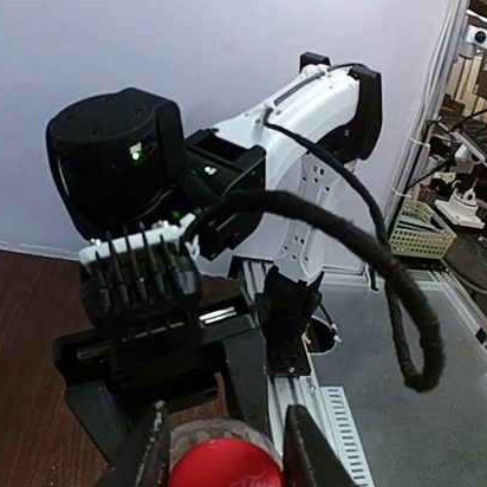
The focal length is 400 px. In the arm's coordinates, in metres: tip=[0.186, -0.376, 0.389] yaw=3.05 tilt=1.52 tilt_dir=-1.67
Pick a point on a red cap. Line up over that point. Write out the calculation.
Red cap: pixel (223, 462)
Where the gripper would land: below the picture
Error right in the picture ≈ -0.001 m
Error up in the picture ≈ -0.013 m (measured in the arm's xy plane; from this camera angle, the point appears above the landing spot)
Picture right, in the arm's axes = (cos(yaw), sin(yaw)) = (cos(3.05), sin(3.05)) = (-0.996, 0.091)
Picture up, in the arm's axes = (-sin(yaw), cos(yaw)) = (-0.091, -0.996)
Move = error right × picture right + error up × picture up = -0.001 × (-0.996, 0.091) + (-0.013) × (-0.091, -0.996) = (0.002, 0.013) m
Goal = tip + move = (0.186, -0.376) + (0.002, 0.013) = (0.188, -0.363) m
Distance to move = √(0.002² + 0.013²) = 0.013 m
Lined up before the move (within 0.02 m)? 0.013 < 0.02, so yes
